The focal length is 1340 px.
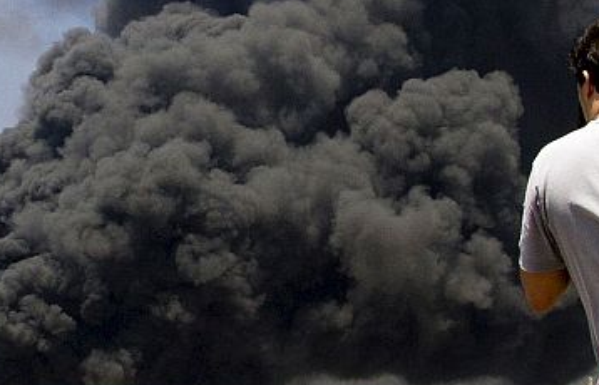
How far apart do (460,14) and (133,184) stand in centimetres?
1520

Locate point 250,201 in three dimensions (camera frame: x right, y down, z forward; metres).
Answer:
(-1.94, 0.36, 52.47)

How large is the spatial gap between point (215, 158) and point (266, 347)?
8.25 m

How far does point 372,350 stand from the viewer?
185 feet

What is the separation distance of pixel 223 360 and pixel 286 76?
39.9 ft

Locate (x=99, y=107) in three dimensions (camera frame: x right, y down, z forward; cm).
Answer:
(-830, -350, 5539)

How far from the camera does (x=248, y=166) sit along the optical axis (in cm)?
5412

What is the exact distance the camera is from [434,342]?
5521cm

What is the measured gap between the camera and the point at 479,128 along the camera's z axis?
171ft

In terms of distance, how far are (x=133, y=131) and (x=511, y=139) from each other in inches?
598

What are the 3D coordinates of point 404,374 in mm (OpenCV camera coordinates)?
(4452, 7738, 57229)

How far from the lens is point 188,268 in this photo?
5247 cm

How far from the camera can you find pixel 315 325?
182 feet

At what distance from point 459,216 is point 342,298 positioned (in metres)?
6.84

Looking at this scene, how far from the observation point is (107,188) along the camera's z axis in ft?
169

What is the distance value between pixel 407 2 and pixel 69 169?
15290mm

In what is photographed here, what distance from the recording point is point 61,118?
184 feet

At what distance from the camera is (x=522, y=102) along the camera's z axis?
2258 inches
